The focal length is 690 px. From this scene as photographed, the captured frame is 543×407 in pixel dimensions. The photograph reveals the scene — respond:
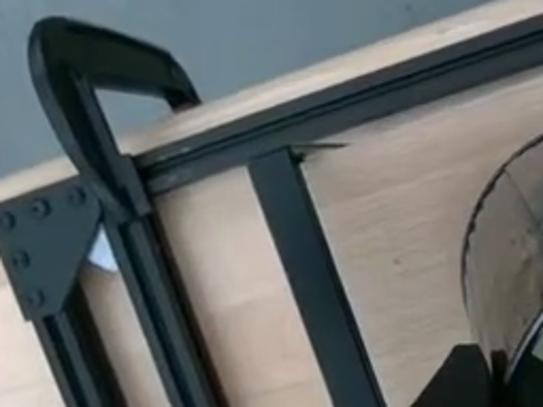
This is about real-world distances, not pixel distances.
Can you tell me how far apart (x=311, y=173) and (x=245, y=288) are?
171 mm

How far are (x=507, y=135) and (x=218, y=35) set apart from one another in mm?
1078

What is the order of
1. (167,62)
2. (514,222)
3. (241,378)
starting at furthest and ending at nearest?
(167,62)
(241,378)
(514,222)

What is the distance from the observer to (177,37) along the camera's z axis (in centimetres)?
123.5

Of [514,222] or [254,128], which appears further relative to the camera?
[254,128]

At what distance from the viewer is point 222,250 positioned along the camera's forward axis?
0.36 m

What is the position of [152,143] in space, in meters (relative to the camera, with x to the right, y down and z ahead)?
(-0.055, -0.028, 0.353)

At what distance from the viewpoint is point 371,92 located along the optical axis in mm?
315

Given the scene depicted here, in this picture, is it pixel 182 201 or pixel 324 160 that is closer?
pixel 324 160

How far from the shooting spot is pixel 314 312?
0.538 feet

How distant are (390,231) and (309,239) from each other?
0.04 m

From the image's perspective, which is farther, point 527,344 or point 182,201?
point 182,201

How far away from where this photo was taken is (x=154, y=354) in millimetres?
355

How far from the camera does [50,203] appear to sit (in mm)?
359

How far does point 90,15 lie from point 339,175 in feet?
3.84

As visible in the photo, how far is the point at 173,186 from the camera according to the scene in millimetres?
354

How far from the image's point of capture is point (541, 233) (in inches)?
4.16

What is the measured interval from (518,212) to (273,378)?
0.826 feet

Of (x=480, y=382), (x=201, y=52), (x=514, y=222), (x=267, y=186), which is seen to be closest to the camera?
(x=480, y=382)

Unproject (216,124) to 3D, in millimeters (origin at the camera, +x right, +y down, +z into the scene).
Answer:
(-25, -38, 350)

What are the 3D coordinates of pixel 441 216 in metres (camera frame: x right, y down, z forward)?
(0.046, 0.003, 0.184)

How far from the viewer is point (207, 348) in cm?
36.6

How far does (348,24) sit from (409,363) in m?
1.01
